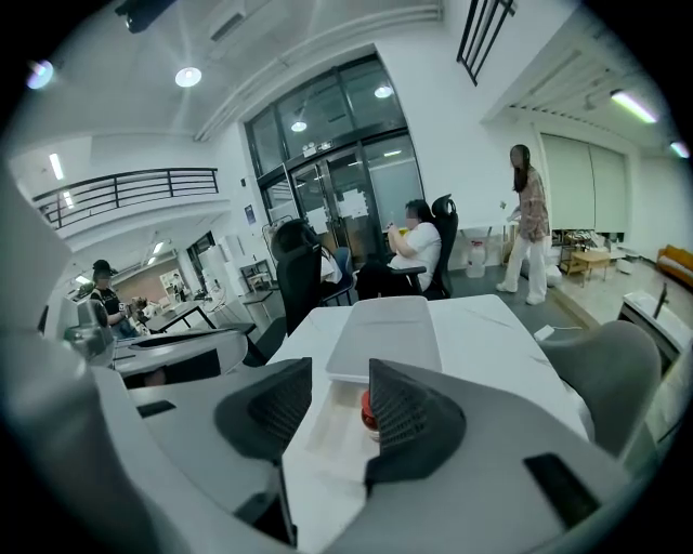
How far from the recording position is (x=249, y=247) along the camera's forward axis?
152.91 inches

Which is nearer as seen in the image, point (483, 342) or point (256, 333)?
point (483, 342)

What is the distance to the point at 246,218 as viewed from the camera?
3566 millimetres

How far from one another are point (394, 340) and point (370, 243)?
2999 millimetres

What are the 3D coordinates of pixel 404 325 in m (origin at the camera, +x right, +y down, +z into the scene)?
(0.128, 0.093, 0.321)

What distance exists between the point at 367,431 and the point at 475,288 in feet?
7.783

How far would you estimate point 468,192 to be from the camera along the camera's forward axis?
6.616 feet

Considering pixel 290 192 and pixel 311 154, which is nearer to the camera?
pixel 311 154

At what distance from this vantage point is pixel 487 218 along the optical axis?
2031 millimetres

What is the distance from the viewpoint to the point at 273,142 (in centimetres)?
295.1

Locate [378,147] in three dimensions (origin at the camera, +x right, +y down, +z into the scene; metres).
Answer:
(0.638, -2.382, 2.427)

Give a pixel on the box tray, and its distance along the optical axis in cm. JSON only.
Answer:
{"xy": [327, 417], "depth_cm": 21.4}

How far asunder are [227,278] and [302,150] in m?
3.782

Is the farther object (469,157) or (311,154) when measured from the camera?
(311,154)

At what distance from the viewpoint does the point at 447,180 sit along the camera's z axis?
2071 mm

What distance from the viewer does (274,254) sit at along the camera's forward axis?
2.080 ft

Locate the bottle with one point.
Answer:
[367, 412]

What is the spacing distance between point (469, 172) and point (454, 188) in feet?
1.216

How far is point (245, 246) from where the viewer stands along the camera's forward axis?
3.919 metres
